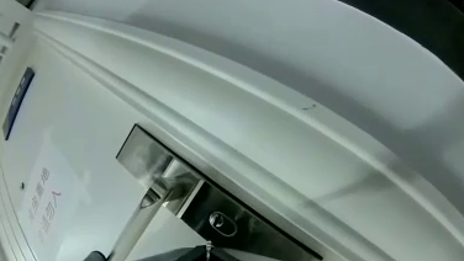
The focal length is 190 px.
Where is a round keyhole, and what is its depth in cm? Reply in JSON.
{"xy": [219, 219], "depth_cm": 22.5}
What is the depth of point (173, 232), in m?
0.26
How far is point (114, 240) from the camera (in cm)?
29.6
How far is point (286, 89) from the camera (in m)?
0.18
